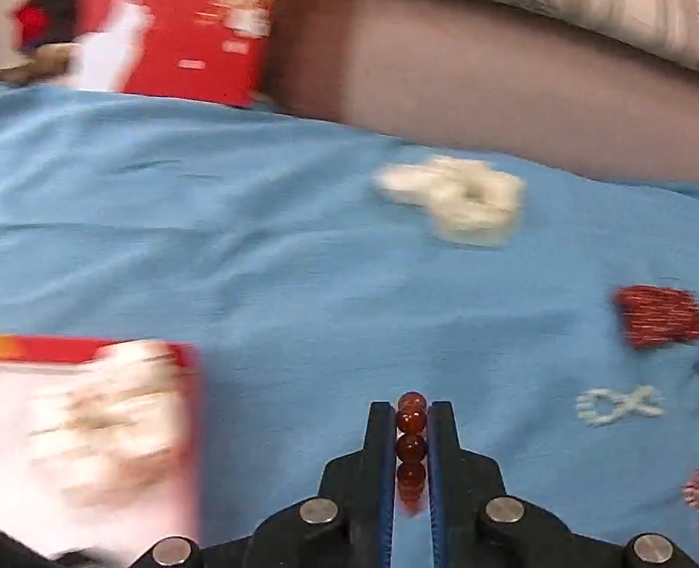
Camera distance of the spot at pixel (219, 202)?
0.39 m

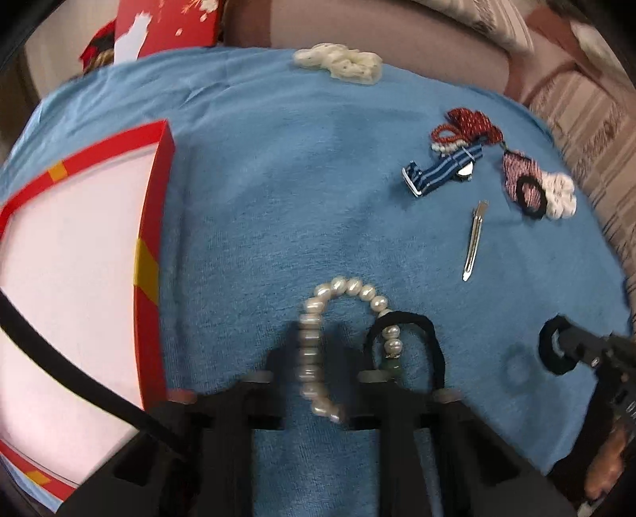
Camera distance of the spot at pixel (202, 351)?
0.11 m

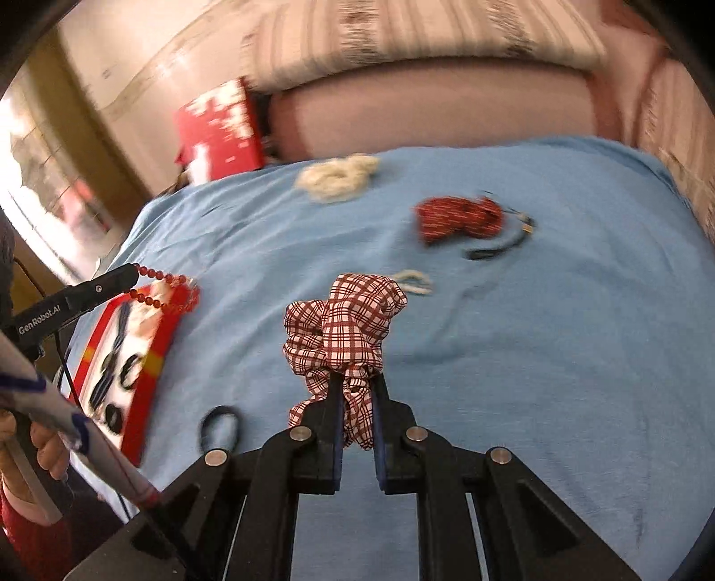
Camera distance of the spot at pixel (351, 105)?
0.43 m

